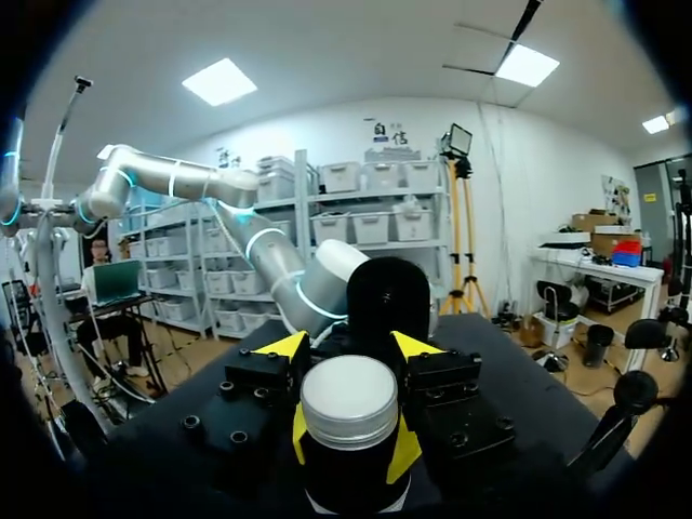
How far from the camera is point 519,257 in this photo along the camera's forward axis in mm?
2016

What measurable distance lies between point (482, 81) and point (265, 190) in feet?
8.095

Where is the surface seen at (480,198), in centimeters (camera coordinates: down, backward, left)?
(-58.5, -204.2, -134.0)

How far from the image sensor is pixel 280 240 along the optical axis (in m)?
0.439

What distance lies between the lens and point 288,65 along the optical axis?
58.54 inches

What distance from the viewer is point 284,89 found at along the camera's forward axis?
1846 millimetres

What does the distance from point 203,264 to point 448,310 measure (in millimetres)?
2337

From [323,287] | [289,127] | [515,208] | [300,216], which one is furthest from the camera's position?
[289,127]

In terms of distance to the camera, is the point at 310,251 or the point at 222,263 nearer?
the point at 310,251

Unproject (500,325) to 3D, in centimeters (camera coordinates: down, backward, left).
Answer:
(76.8, -199.6, -160.8)

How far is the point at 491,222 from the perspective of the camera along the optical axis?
2.040 metres

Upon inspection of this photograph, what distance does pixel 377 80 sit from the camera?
180.5 centimetres

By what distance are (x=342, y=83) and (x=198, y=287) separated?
2615mm

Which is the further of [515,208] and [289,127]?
[289,127]

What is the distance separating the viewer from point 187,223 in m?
1.915

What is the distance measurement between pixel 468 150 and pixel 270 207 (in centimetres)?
172.4

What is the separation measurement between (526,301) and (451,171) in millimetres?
1803

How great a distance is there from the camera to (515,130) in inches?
74.63

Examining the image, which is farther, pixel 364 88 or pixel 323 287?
pixel 364 88

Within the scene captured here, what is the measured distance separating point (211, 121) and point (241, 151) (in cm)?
64.0

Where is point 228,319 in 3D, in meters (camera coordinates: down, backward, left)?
(0.629, -1.931, 1.193)

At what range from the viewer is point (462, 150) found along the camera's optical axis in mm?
1478

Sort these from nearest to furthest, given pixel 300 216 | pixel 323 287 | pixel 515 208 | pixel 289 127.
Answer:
pixel 323 287 → pixel 300 216 → pixel 515 208 → pixel 289 127
